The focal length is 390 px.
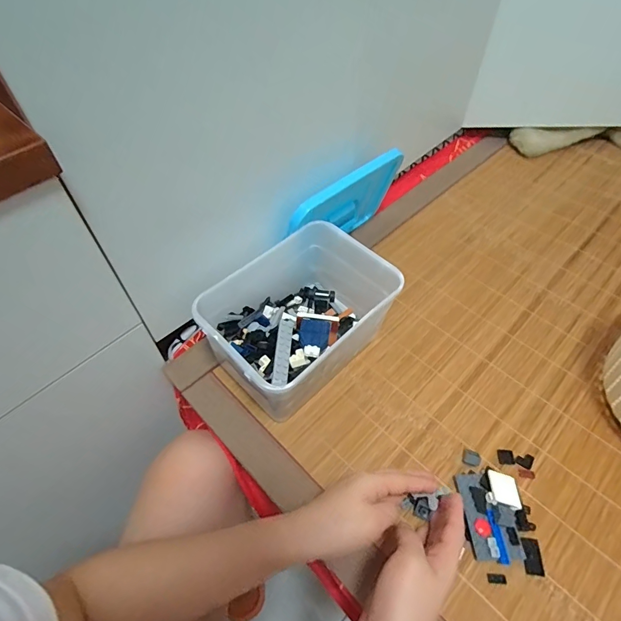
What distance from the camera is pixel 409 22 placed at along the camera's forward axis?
1.750 feet

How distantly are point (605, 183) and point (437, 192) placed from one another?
330 millimetres

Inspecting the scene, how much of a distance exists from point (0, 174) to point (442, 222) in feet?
2.07

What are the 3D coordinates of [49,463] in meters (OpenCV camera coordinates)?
(-0.309, 0.182, 0.448)

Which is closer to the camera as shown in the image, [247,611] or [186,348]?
[186,348]

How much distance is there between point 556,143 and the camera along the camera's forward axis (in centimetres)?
84.5

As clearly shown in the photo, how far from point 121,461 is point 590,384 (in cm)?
62.4

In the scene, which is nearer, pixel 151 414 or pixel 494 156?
pixel 151 414

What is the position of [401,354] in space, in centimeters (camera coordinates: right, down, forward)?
(12.4, 6.1, 53.5)

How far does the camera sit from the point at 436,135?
76.2 centimetres

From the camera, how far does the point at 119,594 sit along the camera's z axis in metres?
0.31

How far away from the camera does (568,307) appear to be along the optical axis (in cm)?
59.1

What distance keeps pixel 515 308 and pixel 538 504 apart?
0.897ft

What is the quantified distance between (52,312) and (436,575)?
41.6 cm

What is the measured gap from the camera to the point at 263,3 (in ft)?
1.22

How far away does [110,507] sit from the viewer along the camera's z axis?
0.53 meters

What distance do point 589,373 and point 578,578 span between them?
0.812 ft

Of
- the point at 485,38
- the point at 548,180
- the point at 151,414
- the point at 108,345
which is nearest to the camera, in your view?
the point at 108,345

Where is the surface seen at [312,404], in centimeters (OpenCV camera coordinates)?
(0.2, 11.9, 48.9)

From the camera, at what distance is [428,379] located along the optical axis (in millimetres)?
512

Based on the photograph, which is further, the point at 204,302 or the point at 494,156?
the point at 494,156

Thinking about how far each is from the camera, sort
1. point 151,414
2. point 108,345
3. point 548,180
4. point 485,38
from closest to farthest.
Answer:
1. point 108,345
2. point 151,414
3. point 485,38
4. point 548,180

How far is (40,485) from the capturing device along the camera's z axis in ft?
1.48
